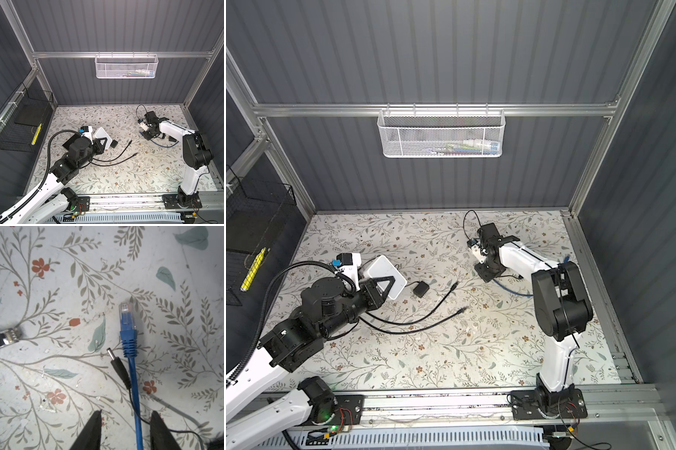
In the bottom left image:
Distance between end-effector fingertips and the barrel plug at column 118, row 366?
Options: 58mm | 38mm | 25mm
38mm
